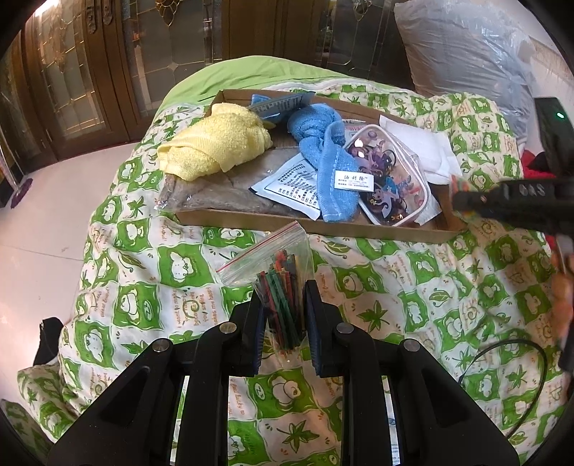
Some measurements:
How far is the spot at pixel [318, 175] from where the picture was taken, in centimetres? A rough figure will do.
The spot at pixel [318, 175] sits 18 cm from the camera.

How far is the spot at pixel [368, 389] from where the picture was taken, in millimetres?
The camera sees the spot at pixel [368, 389] at a depth of 48 mm.

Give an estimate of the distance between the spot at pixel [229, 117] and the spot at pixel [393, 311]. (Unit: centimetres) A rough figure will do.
Taking depth into account, the spot at pixel [229, 117] and the spot at pixel [393, 311] are 21 cm apart.

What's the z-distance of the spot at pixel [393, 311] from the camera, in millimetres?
Measured from the camera, the spot at pixel [393, 311] is 161 mm away.

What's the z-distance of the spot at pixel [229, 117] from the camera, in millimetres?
Relative to the camera, the spot at pixel [229, 117] sits at a depth of 155 mm.

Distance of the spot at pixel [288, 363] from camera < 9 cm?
No

